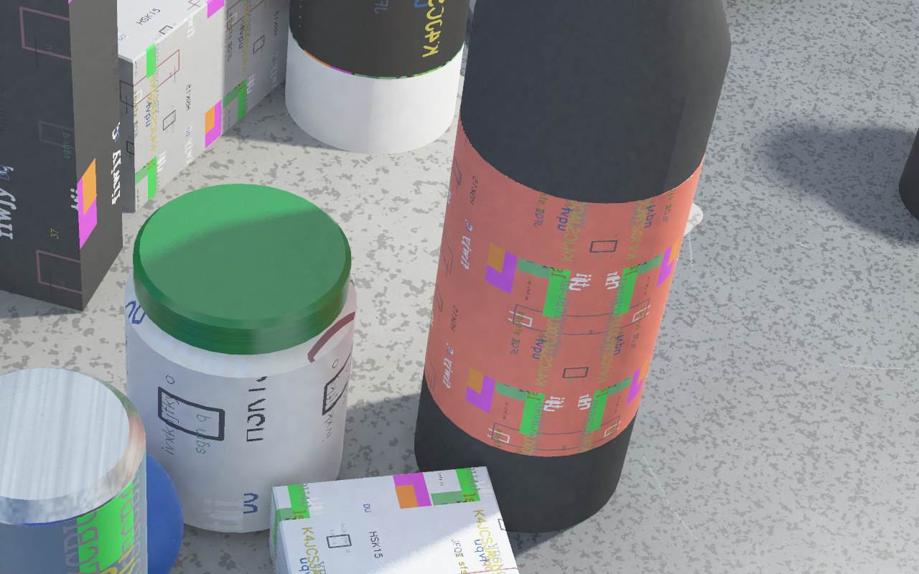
<question>Need to know the nearer one: the point at (841, 419) or the jar at pixel (240, 347).</question>
<answer>The jar at pixel (240, 347).</answer>
<question>How far is the point at (690, 184) from where the picture was taken in centimetres?</question>
<answer>52.6 centimeters.</answer>
<question>Estimate the distance from the camera to the point at (524, 549). Give it in centimetres.</question>
<answer>60.4 centimeters.</answer>
<question>which is deeper the point at (768, 312) or the point at (620, 534)</question>
<answer>The point at (768, 312).</answer>
<question>Estimate how far from the lens the point at (444, 500) is. Give it in centimetres.</question>
<answer>57.5 centimeters.</answer>
<question>what is distance between the jar at pixel (240, 347) and the point at (149, 515)
Give it in centimetres.</question>
<answer>5.9 centimeters.</answer>
